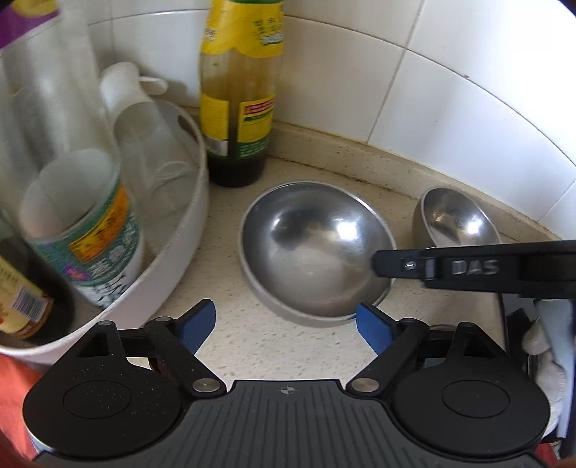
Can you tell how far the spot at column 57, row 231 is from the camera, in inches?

3.2

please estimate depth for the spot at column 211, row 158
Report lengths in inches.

9.4

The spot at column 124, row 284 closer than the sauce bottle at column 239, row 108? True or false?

True.

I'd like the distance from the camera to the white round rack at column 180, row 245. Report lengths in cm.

16.8

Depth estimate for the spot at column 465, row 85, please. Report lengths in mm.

193

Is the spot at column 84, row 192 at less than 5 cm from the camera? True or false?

False.

